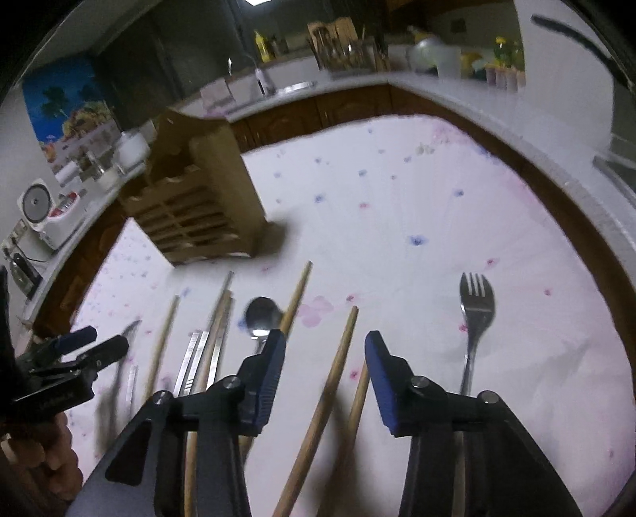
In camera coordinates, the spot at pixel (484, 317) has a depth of 5.8in.
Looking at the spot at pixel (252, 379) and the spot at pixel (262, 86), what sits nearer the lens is the spot at pixel (252, 379).
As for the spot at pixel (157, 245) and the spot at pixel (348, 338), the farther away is the spot at pixel (157, 245).
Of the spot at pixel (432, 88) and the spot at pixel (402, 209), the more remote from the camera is the spot at pixel (432, 88).
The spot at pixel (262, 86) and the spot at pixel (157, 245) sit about 58.0in from each other.
